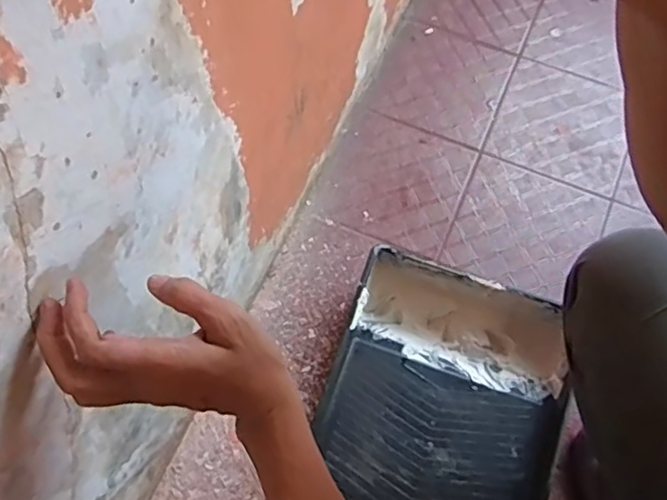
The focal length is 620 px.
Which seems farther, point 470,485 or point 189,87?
point 470,485

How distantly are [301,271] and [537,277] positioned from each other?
33.2 centimetres

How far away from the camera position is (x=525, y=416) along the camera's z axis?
30.12 inches

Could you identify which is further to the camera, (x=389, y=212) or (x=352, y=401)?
(x=389, y=212)

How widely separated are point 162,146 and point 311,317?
1.511ft

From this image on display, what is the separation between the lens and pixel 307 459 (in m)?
0.371

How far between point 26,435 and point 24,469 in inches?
1.29

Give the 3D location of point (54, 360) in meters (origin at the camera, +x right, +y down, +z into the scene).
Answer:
(-0.150, 0.060, 0.326)

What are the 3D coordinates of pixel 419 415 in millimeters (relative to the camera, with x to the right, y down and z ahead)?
(106, 205, 761)

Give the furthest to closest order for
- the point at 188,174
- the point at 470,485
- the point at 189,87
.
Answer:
the point at 470,485
the point at 188,174
the point at 189,87

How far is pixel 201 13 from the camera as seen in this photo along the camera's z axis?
397 mm

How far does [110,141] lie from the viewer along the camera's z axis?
348 mm

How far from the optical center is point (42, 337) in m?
0.327

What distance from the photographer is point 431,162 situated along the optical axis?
0.952m

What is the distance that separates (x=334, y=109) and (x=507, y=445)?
1.620ft

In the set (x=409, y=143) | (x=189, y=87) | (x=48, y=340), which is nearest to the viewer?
(x=48, y=340)

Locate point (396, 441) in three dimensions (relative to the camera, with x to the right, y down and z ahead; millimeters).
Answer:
(76, 233, 745)

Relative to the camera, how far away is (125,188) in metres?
0.383

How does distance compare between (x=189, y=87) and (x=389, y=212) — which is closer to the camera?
(x=189, y=87)

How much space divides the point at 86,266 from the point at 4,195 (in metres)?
0.103

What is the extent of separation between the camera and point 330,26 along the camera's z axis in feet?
2.199

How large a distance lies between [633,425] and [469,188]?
19.06 inches

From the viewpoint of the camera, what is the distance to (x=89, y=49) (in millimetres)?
301
